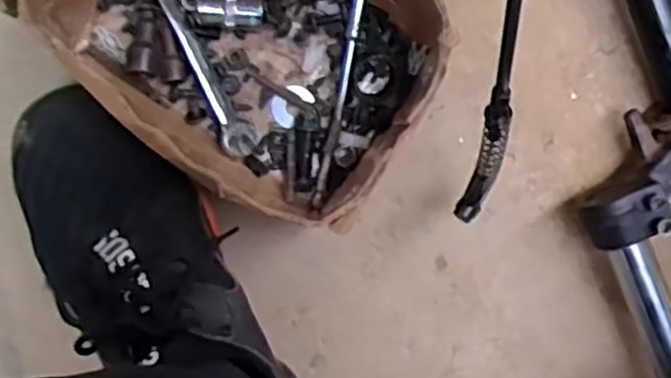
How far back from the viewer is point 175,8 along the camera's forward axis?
1.453ft

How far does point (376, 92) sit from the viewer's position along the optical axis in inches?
17.99

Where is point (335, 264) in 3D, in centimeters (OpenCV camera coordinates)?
(0.0, 4.8, 46.9)

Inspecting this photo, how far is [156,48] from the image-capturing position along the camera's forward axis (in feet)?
1.459

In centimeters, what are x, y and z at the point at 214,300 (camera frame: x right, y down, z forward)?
(-6.3, 5.8, 38.5)

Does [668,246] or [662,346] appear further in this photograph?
[668,246]

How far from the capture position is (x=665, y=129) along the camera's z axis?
44.5 cm

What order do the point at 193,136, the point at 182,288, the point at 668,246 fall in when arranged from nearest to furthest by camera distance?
the point at 182,288 → the point at 193,136 → the point at 668,246

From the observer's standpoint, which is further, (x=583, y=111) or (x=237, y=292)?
(x=583, y=111)

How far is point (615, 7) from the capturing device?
46.5cm

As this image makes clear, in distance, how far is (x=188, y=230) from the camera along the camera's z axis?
40.1 cm

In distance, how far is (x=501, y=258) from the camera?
18.72 inches

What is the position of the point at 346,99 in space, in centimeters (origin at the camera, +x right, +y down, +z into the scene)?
(0.7, -5.6, 45.1)

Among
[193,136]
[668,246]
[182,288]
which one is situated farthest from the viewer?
[668,246]

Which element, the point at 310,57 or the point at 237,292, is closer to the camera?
the point at 237,292

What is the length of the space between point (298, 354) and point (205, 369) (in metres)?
0.164

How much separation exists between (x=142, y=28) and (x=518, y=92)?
0.773 feet

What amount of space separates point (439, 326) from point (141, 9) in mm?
274

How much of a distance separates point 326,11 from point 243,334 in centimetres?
20.1

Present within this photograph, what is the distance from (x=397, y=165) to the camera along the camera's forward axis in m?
0.468

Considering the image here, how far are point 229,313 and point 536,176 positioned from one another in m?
0.217

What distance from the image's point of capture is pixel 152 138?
1.225 ft

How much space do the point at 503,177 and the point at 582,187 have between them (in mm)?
54
